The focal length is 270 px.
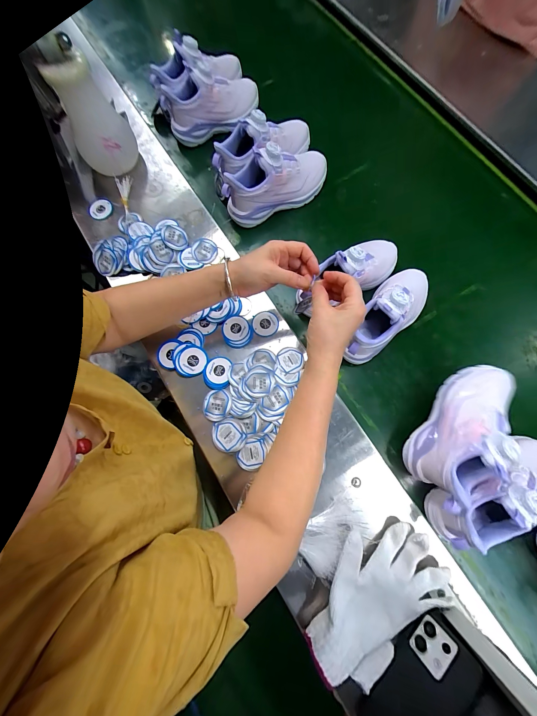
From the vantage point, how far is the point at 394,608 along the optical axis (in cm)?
36.3

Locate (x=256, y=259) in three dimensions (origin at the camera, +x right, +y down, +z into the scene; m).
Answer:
(-0.016, -0.131, 0.359)

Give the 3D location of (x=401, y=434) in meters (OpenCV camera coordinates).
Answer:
(0.224, 0.130, 0.455)

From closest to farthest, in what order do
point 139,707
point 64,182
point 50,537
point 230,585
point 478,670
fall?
1. point 139,707
2. point 50,537
3. point 230,585
4. point 478,670
5. point 64,182

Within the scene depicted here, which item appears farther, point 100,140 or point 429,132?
point 429,132

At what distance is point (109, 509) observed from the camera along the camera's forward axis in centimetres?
21.9

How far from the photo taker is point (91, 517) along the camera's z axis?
0.674 ft

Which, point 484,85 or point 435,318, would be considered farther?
point 484,85

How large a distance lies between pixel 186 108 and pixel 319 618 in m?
0.88

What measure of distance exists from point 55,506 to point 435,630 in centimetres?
47.7

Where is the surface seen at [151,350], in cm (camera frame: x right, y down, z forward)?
(-20.6, -1.2, 47.3)

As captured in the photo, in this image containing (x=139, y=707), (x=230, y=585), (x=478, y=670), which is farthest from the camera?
(x=478, y=670)

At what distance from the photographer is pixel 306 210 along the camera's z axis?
54.7 centimetres

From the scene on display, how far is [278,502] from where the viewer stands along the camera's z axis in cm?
29.2

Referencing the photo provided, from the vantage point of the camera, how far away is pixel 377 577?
0.37 m

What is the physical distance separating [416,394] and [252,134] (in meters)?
0.54

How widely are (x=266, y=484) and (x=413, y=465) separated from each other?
24.6 cm

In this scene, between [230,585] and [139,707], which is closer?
[139,707]

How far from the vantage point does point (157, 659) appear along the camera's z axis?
157mm

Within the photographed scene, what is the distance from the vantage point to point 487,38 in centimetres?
52.1

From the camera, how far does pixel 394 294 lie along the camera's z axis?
40.1 centimetres

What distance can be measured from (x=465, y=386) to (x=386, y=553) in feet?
0.88

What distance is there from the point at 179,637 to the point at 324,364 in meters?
0.26
